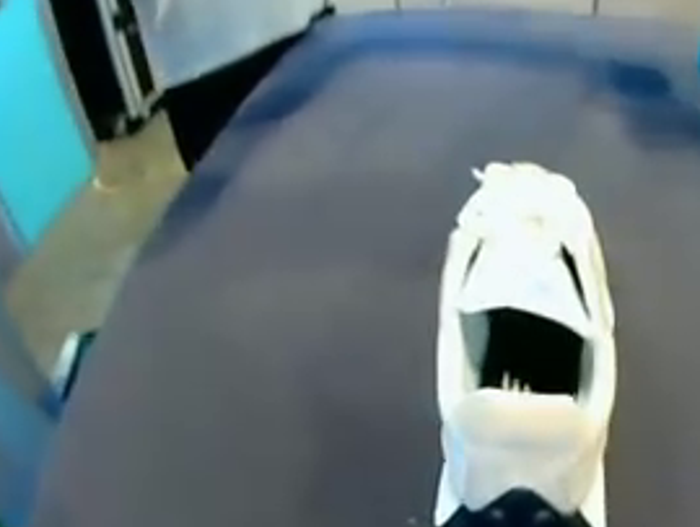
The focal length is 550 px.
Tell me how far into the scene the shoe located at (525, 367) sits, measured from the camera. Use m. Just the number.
0.249
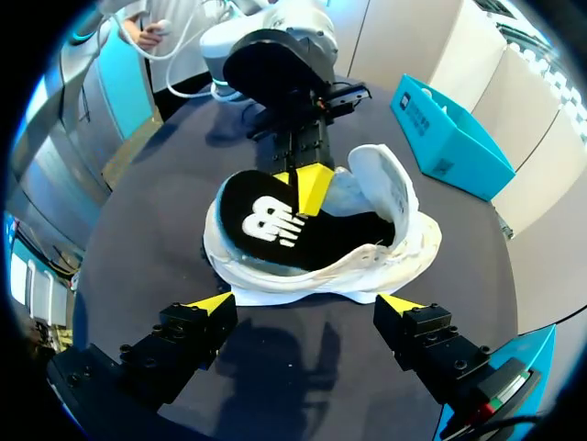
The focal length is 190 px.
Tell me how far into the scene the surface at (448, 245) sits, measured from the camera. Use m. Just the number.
0.282
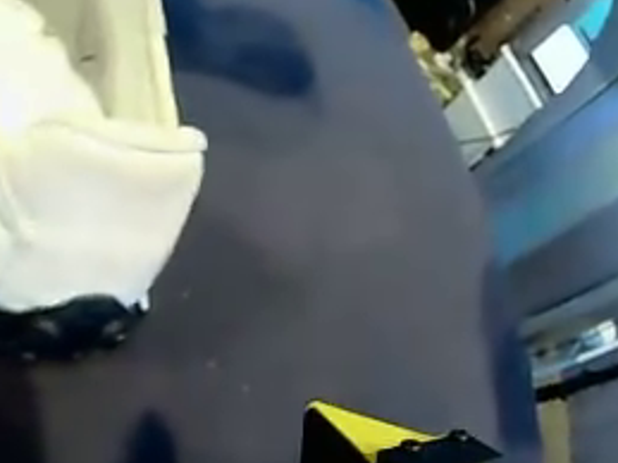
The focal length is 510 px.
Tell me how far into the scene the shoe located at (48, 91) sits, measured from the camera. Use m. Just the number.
0.204
